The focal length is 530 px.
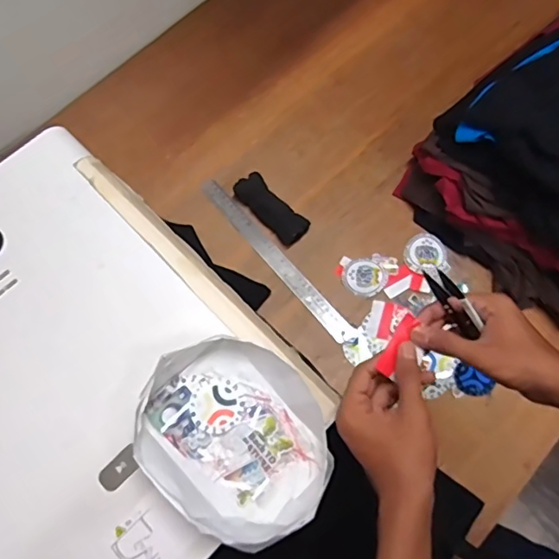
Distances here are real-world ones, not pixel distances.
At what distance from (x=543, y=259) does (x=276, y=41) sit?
59.6cm

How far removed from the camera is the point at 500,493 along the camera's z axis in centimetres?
67.7

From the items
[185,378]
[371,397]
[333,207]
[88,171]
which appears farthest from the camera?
[333,207]

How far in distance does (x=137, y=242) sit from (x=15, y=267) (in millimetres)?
142

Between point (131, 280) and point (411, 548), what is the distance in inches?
15.39

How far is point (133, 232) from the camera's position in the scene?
2.040ft

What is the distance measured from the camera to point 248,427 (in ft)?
1.781

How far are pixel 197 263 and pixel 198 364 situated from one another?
4.84 inches

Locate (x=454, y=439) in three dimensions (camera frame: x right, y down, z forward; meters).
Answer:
(0.229, 0.210, 0.703)

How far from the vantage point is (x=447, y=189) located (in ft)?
2.411

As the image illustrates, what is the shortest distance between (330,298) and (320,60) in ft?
1.436

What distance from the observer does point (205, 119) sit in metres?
0.889

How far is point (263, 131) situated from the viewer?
884 mm

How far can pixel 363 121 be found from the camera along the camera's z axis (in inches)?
34.40

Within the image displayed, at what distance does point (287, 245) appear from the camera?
79.8cm

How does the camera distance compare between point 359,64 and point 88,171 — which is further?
point 359,64

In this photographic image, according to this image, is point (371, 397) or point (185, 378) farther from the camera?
point (185, 378)

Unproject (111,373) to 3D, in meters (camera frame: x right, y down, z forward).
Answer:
(-0.181, 0.101, 0.573)

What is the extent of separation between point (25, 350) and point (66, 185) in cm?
20.2

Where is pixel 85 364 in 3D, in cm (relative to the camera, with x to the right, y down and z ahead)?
(-20.9, 9.1, 57.7)

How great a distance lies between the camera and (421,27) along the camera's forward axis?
93.1 centimetres

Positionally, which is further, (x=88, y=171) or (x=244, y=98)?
(x=244, y=98)

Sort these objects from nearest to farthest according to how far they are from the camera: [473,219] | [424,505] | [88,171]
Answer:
[424,505] → [88,171] → [473,219]
